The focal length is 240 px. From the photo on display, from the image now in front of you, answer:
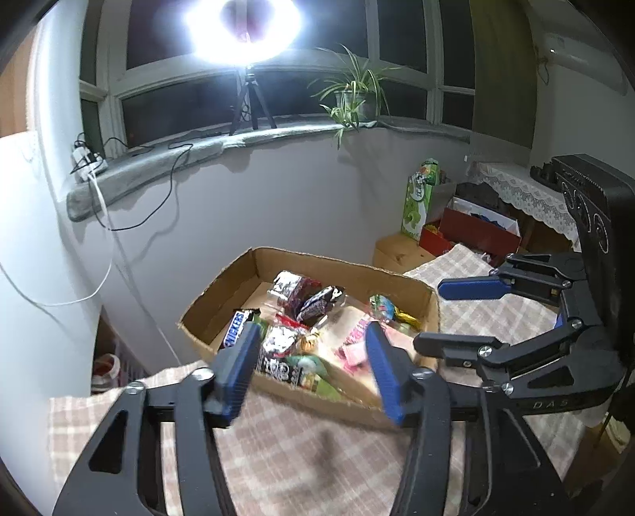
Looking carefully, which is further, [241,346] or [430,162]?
[430,162]

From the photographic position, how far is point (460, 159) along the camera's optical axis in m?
0.96

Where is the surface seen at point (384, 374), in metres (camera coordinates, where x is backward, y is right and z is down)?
(-0.081, 0.026, 0.041)

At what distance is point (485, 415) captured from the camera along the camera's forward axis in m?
0.05

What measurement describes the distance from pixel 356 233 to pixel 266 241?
0.34m

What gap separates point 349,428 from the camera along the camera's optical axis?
19.8 centimetres

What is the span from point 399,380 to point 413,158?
3.026ft

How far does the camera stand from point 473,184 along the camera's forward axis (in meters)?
0.95

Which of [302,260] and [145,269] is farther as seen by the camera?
[145,269]

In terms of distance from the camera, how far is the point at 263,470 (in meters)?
0.16

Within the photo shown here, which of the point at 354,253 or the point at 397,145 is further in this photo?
the point at 354,253

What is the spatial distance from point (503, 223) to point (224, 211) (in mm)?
982

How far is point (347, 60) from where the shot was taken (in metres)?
1.14

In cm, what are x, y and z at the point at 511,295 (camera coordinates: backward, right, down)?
(-32.1, 34.9, 5.6)

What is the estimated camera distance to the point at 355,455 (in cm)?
17.4

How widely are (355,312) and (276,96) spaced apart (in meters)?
1.33

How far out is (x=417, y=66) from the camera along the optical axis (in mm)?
1356
